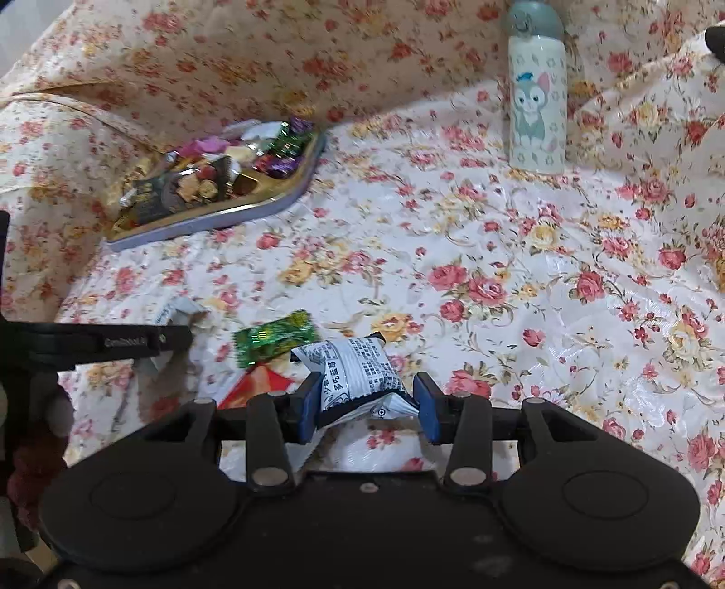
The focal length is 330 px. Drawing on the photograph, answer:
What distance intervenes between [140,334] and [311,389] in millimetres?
116

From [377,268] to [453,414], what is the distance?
0.179 metres

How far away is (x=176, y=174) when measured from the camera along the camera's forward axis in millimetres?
322

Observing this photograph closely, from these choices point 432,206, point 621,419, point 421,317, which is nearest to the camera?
point 621,419

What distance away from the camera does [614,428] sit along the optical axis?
0.498 feet

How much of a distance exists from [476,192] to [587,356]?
185 millimetres

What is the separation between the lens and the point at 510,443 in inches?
5.93

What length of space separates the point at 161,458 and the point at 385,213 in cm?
28.0

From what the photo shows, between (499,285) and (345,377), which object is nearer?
(345,377)

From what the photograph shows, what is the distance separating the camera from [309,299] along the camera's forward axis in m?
0.256

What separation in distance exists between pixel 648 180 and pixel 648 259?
0.318 feet

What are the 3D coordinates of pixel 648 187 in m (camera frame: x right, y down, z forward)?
(0.276, -0.109, 0.240)

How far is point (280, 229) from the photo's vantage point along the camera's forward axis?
0.319m

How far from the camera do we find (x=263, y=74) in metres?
0.359

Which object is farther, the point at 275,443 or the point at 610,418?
the point at 610,418

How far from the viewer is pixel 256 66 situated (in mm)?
344

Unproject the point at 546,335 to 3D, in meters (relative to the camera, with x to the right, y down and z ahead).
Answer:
(0.115, 0.025, 0.201)

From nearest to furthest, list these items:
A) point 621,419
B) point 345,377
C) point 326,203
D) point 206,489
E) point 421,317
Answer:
point 206,489, point 345,377, point 621,419, point 421,317, point 326,203

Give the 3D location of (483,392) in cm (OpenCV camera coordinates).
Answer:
(6.6, 5.6, 18.6)

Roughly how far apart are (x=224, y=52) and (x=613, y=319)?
1.633 ft

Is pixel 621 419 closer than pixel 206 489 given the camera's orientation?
No

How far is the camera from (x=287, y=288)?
0.267 meters

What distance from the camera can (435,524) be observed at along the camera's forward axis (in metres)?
0.045
